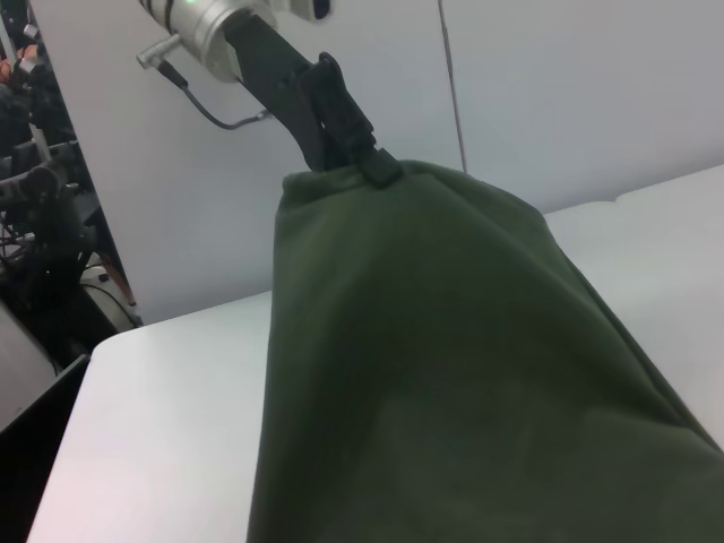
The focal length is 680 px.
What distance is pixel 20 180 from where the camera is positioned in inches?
57.21

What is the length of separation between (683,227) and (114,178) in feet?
1.888

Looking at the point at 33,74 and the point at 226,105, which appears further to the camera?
the point at 33,74

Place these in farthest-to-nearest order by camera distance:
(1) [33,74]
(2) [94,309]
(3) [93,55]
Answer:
(2) [94,309], (1) [33,74], (3) [93,55]

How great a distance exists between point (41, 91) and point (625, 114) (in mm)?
1174

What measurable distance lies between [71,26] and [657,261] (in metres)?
0.593

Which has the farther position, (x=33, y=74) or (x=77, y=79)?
(x=33, y=74)

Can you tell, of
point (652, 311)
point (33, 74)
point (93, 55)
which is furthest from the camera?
point (33, 74)

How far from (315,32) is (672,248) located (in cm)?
41.2

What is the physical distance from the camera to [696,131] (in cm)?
83.7

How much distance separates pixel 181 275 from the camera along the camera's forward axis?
0.763m

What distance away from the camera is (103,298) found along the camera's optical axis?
173.0cm

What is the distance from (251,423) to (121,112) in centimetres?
38.1

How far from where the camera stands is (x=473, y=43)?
75.1cm

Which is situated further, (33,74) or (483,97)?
(33,74)

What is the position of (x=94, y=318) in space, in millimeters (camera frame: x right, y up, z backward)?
(-649, -105, -1636)

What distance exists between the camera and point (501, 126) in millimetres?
785

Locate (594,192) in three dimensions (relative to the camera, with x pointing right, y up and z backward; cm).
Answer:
(27.3, 9.8, -83.4)

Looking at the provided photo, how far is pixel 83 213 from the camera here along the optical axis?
5.483ft

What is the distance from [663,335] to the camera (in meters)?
0.490

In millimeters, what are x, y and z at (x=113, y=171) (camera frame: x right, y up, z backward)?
(-265, 107, -719)

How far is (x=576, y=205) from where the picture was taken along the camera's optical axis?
83.2 centimetres

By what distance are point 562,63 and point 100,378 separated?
23.15 inches
